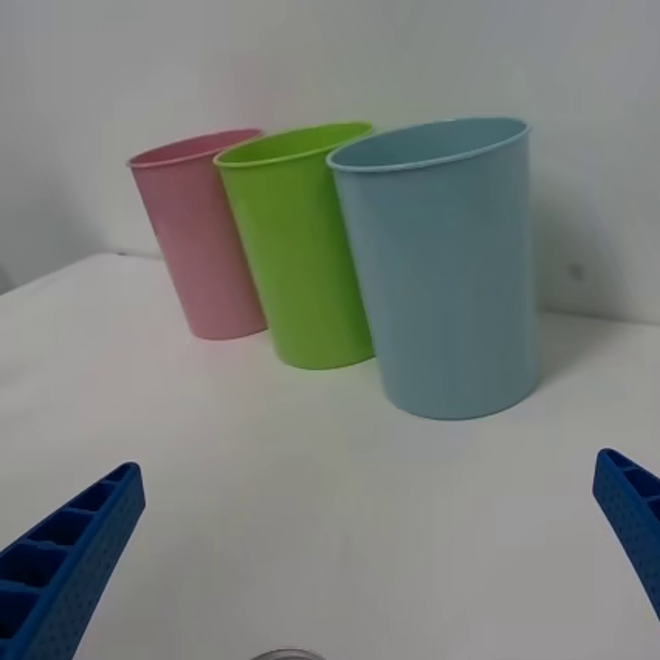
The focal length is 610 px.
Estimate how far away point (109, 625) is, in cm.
38.5
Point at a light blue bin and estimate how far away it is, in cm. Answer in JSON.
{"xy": [440, 240], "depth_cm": 44.3}
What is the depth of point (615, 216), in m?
0.57
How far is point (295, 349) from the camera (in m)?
0.63
